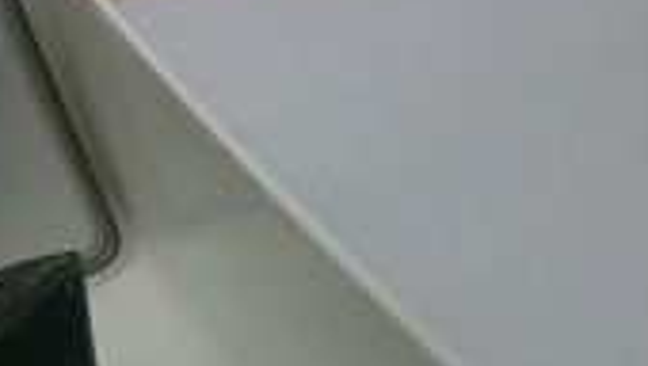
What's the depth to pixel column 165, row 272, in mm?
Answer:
about 265 millimeters
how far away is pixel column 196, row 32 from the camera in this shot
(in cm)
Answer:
about 39.4 centimeters
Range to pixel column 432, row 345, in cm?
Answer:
about 12.7 centimeters
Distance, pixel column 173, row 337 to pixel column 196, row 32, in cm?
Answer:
about 18.4 centimeters
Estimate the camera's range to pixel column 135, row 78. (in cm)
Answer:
about 20.9 centimeters
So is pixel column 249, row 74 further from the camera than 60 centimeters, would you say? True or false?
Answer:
false
